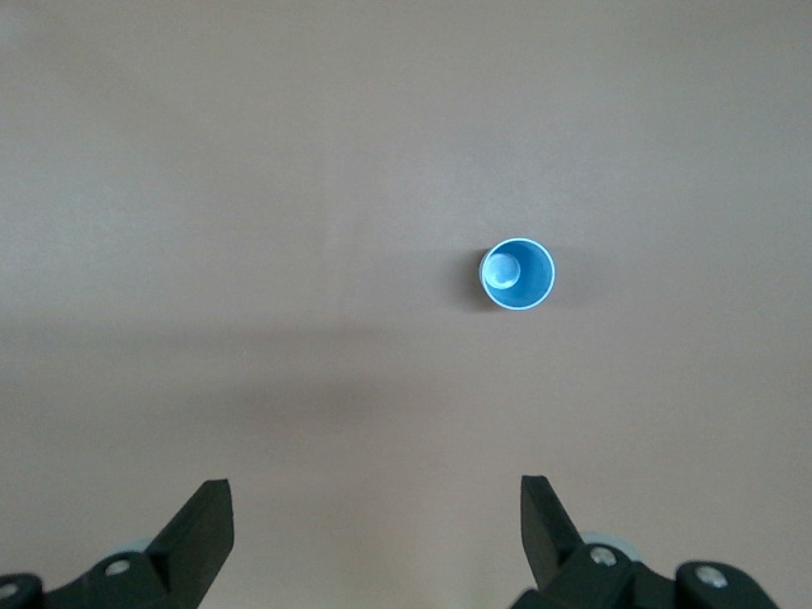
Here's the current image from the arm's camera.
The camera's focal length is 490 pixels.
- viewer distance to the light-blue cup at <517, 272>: 62.4 centimetres
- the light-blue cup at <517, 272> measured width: 9.0 centimetres
